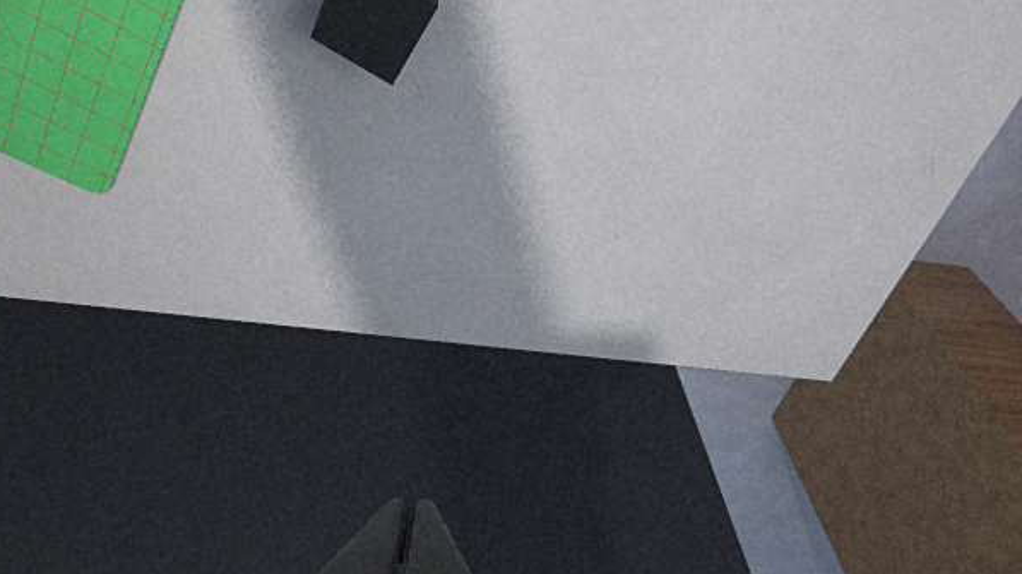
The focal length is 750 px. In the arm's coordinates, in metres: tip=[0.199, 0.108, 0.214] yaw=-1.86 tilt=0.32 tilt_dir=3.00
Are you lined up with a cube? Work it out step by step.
Cube: at (377, 7)
Going straight down, the gripper lands at: (420, 74)
Error right in the picture ≈ -0.015 m
Error up in the picture ≈ 0.041 m
Picture right, in the arm's axes = (cos(yaw), sin(yaw)) = (cos(-1.86), sin(-1.86)) = (-0.285, -0.958)
Picture up, in the arm's axes = (-sin(yaw), cos(yaw)) = (0.958, -0.285)
Move = error right · picture right + error up · picture up = -0.015 · (-0.285, -0.958) + 0.041 · (0.958, -0.285) = (0.044, 0.003) m
Goal = tip + move = (0.199, 0.108) + (0.044, 0.003) = (0.243, 0.111) m
Distance to move = √(0.044² + 0.003²) = 0.044 m
Lined up (within 0.02 m)? 0.044 ≥ 0.02, so no
